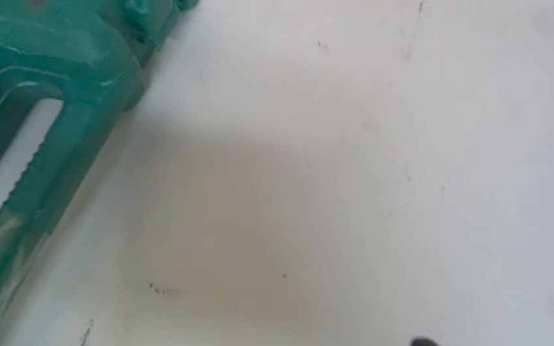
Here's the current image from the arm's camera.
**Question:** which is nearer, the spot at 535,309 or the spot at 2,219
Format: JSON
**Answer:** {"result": "spot at 2,219"}

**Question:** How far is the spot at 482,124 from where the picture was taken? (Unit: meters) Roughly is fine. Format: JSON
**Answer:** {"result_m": 0.18}

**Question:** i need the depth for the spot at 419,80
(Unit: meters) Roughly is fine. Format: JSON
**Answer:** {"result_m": 0.19}

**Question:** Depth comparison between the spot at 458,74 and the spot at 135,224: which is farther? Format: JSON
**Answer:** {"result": "spot at 458,74"}

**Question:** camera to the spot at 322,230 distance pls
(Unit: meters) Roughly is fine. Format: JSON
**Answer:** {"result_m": 0.17}

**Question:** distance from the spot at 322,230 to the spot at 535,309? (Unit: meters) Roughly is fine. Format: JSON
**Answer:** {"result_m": 0.07}

